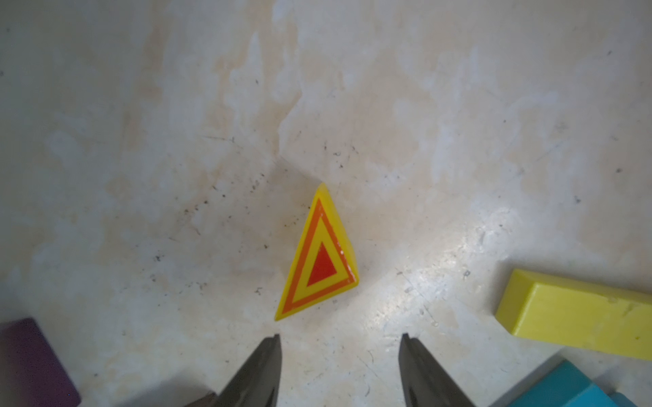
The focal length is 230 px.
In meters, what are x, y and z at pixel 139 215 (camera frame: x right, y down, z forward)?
(-0.092, 0.000, 0.107)

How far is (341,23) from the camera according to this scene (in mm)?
88

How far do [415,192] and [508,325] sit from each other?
7.6 centimetres

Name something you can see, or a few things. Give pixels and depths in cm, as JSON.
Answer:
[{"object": "patterned yellow triangle", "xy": [317, 257], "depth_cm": 8.5}]

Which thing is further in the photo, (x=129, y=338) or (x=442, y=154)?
(x=129, y=338)

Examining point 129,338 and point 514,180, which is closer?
point 514,180

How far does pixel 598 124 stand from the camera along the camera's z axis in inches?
3.81

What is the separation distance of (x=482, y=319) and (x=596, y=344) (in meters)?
0.048

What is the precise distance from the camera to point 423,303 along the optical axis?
11.8cm

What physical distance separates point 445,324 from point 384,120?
0.334 ft

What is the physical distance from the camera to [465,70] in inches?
3.62

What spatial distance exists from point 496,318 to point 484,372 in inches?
1.36

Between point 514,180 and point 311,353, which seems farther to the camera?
point 311,353

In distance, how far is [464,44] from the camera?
9.0cm

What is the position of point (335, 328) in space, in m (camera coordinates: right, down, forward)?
(0.001, 0.056, 0.121)

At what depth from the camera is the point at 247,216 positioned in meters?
0.107

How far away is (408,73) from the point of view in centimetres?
9.2

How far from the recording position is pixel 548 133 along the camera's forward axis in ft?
0.321
